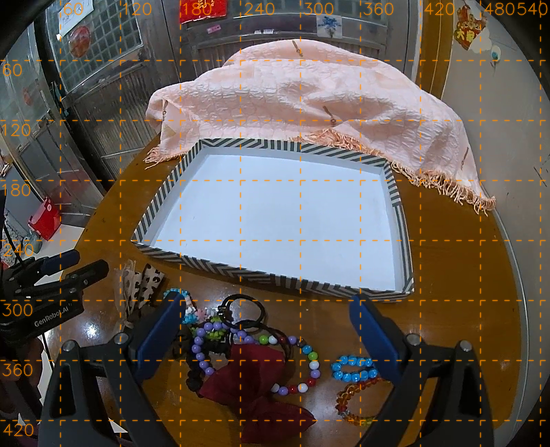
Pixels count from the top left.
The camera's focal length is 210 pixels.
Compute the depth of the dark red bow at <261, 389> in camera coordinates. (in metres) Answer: 0.144
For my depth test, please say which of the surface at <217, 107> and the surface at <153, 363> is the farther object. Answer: surface at <217, 107>
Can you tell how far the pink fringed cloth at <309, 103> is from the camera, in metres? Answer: 0.367
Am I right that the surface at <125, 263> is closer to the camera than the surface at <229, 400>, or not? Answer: No.
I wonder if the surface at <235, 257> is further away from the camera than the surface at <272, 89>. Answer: No.
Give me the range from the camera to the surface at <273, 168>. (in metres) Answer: 0.331
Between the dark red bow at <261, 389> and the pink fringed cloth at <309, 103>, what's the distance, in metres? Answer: 0.468
